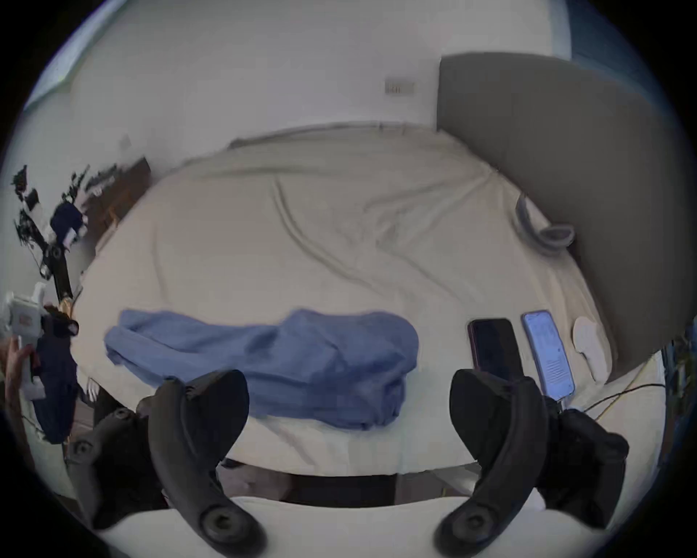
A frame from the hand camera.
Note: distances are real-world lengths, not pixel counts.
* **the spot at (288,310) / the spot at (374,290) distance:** 0.138 m
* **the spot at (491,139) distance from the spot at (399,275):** 0.710 m
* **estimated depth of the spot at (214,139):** 1.011 m
